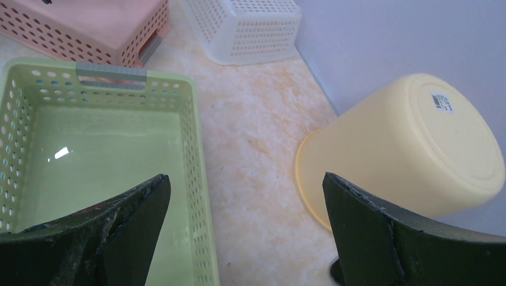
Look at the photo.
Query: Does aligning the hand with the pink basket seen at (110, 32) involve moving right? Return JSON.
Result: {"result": false}
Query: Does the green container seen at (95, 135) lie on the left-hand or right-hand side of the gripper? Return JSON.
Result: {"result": "left"}
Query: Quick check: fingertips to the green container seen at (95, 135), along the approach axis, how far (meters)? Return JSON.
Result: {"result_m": 0.187}
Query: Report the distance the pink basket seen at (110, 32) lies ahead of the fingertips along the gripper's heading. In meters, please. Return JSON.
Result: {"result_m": 0.303}
